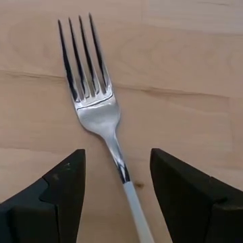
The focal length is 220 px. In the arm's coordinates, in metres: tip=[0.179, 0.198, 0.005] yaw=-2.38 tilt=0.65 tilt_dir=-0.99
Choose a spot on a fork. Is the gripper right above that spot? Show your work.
Fork: at (94, 101)
Where the gripper would land: (108, 165)
Error right in the picture ≈ -0.009 m
Error up in the picture ≈ 0.040 m
Picture right, in the arm's axes = (cos(yaw), sin(yaw)) = (cos(-2.38), sin(-2.38)) = (-0.724, -0.690)
Picture up, in the arm's axes = (-sin(yaw), cos(yaw)) = (0.690, -0.724)
Move = error right * picture right + error up * picture up = -0.009 * (-0.724, -0.690) + 0.040 * (0.690, -0.724) = (0.034, -0.023) m
New position = tip + move = (0.179, 0.198) + (0.034, -0.023) = (0.213, 0.175) m
Length of the move = sqrt(0.034^2 + (-0.023)^2) = 0.041 m
Lined up (within 0.02 m)? 0.041 >= 0.02, so no
